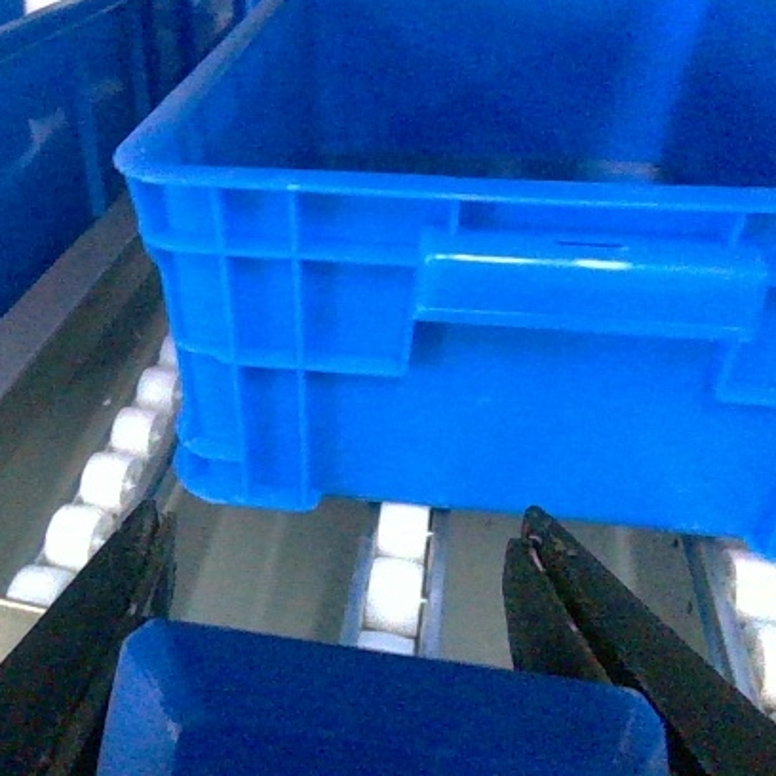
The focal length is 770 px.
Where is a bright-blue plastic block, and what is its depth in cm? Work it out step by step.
Position in the image: (208, 698)
Edge pixels: (113, 698), (640, 698)
Span in the image = 640 - 113 = 527 px
Actual span: about 4.7 cm
Distance = focal length * actual span / span in the image = 770 * 4.7 / 527 = 6.9 cm
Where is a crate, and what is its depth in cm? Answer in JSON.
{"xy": [495, 253], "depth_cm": 23.8}
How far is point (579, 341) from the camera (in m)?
0.265
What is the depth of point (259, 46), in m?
0.438
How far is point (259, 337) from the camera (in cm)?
28.9
